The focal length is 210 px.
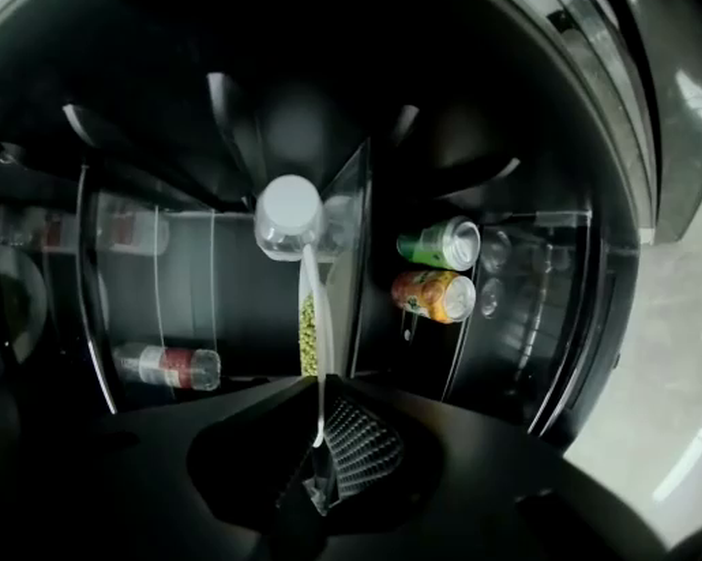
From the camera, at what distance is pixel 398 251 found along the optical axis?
31.3cm

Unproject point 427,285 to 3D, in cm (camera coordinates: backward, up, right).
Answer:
(-24.8, -0.6, 9.3)

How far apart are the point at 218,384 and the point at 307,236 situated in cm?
28.1

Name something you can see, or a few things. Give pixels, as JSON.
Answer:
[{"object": "plate", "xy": [319, 373]}]

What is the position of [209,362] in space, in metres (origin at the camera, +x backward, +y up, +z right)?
(-0.249, -0.124, -0.204)

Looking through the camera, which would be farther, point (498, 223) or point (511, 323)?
point (511, 323)

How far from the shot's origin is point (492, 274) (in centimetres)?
25.1

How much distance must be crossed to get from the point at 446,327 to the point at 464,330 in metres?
0.027

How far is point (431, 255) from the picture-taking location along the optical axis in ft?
0.787

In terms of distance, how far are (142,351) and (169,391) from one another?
74 mm

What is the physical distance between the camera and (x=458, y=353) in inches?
10.39

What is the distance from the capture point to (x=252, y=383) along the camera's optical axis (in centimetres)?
28.8

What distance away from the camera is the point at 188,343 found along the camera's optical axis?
261 millimetres

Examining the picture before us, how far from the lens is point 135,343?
0.221m

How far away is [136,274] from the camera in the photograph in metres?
0.224

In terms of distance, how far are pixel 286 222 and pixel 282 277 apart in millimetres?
177
